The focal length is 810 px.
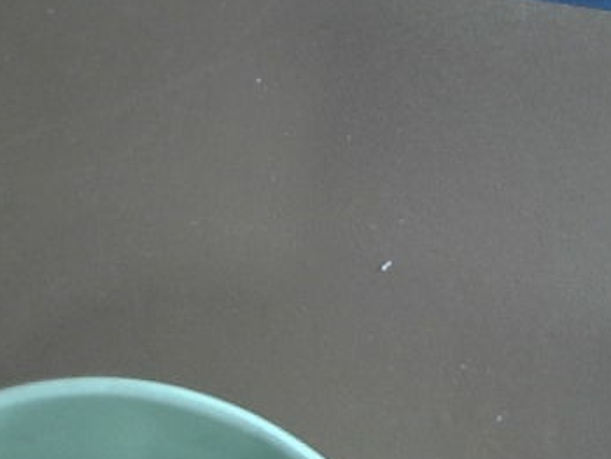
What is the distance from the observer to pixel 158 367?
0.202 m

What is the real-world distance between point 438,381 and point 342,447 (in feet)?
0.093

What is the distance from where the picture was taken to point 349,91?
0.690 feet

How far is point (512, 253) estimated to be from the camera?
0.196 metres

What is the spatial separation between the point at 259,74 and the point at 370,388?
85 mm

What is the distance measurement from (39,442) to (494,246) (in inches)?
4.52

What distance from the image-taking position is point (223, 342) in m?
0.201

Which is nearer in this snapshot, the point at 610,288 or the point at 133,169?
the point at 610,288

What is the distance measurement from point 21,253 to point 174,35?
0.224 ft

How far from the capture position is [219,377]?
19.9cm

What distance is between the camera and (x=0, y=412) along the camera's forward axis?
17.9 cm

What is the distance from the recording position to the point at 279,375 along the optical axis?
19.7cm

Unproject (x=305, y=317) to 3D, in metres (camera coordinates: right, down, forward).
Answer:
(0.000, 0.022, 0.199)

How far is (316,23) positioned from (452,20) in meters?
0.035

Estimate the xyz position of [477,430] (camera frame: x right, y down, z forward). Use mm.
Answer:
(41, 48, 188)

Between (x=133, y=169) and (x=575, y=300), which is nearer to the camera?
(x=575, y=300)

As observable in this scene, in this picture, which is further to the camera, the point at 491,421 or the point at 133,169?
the point at 133,169

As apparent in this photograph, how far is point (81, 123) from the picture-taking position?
0.716 ft

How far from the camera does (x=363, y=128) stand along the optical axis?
0.208 m

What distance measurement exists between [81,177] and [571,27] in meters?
0.131

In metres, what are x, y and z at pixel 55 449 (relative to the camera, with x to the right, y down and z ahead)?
(-0.056, 0.049, 0.183)
